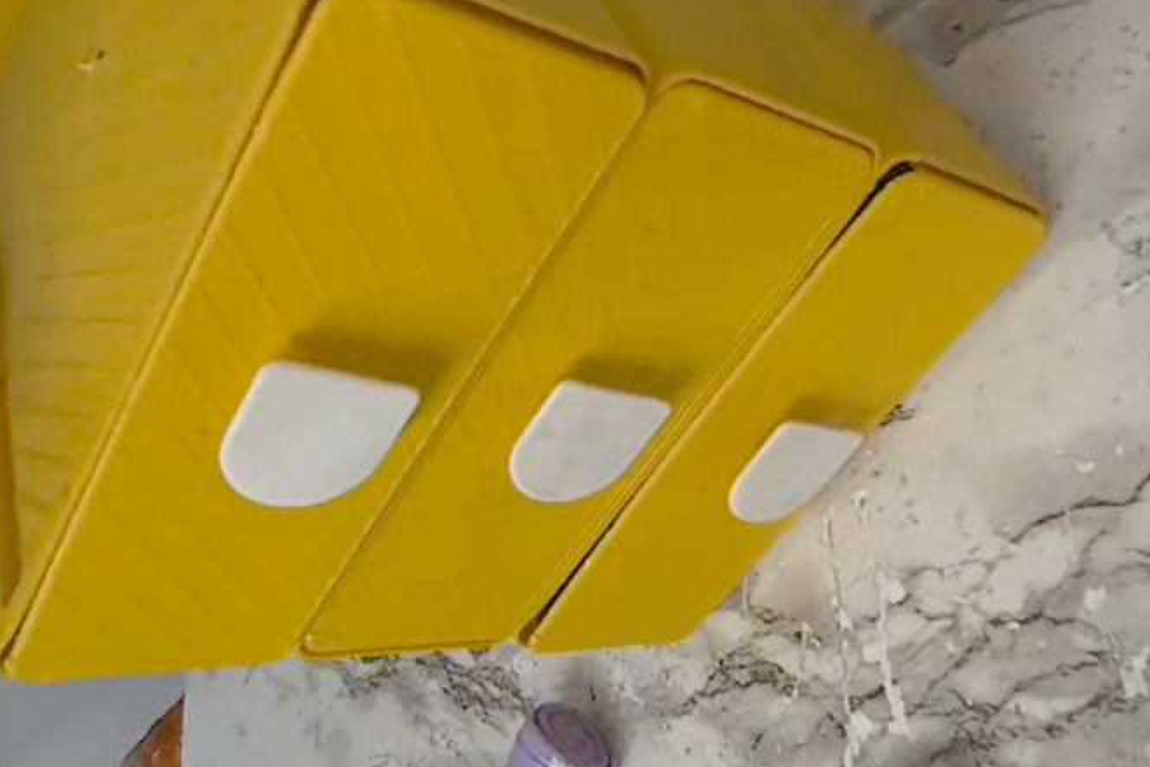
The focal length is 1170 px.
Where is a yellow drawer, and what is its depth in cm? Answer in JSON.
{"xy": [935, 244], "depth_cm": 30.5}
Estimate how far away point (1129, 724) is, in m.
0.293
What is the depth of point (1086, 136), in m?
0.324
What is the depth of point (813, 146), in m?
0.260
